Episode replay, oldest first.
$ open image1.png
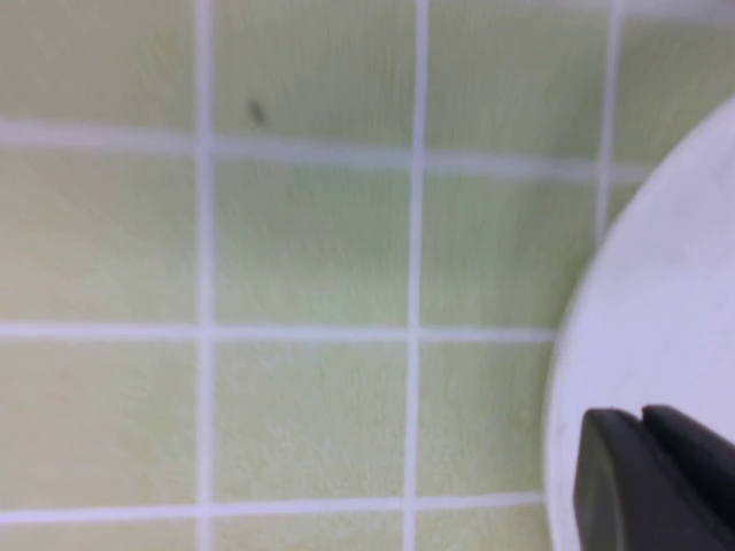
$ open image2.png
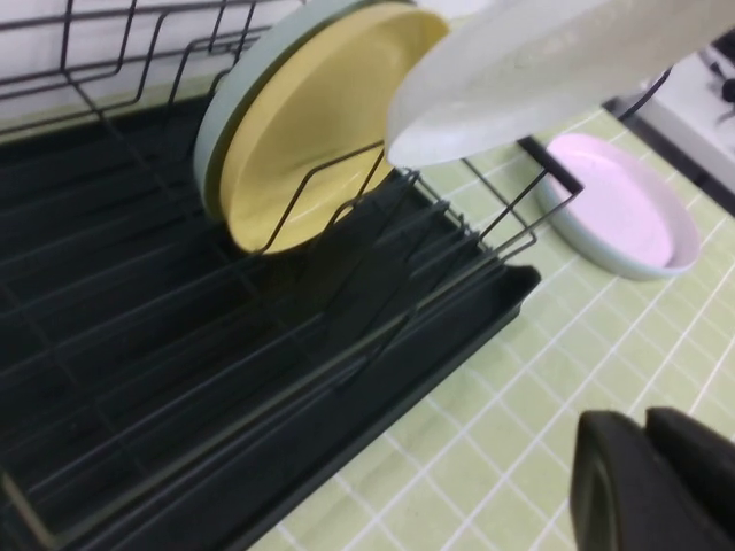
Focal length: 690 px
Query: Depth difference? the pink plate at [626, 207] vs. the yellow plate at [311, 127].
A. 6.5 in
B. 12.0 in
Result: B
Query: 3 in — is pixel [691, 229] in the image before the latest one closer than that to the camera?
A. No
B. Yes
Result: A
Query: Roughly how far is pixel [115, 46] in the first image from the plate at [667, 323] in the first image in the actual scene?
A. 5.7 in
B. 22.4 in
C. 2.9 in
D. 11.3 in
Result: A
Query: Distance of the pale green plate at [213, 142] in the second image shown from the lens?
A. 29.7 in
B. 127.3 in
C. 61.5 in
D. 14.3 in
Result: D
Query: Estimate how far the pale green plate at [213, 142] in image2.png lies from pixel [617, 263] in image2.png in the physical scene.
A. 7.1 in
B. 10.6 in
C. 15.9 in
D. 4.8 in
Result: C
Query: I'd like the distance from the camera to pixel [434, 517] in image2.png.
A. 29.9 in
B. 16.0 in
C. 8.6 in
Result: B
